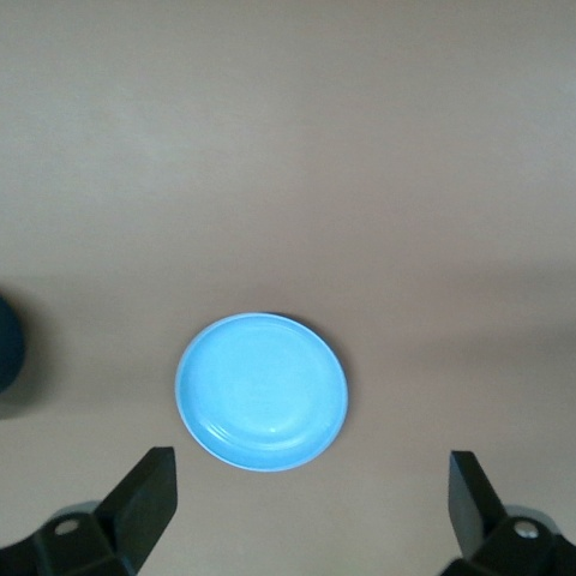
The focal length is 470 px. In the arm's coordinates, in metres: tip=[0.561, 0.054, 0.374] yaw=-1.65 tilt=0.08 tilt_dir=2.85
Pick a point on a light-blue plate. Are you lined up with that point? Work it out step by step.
Light-blue plate: pixel (261, 381)
Where the gripper would land: (339, 279)
Offset right in the picture ≈ -0.096 m
Offset up in the picture ≈ -0.120 m
Picture right, in the arm's axes = (cos(yaw), sin(yaw)) = (cos(-1.65), sin(-1.65)) = (-0.079, -0.997)
Picture up, in the arm's axes = (-sin(yaw), cos(yaw)) = (0.997, -0.079)
Move = offset right × picture right + offset up × picture up = -0.096 × (-0.079, -0.997) + (-0.120) × (0.997, -0.079) = (-0.112, 0.105) m
Goal = tip + move = (0.561, 0.054) + (-0.112, 0.105) = (0.449, 0.159) m
Distance to move = √((-0.112)² + 0.105²) = 0.154 m
Lined up (within 0.02 m)? 0.154 ≥ 0.02, so no
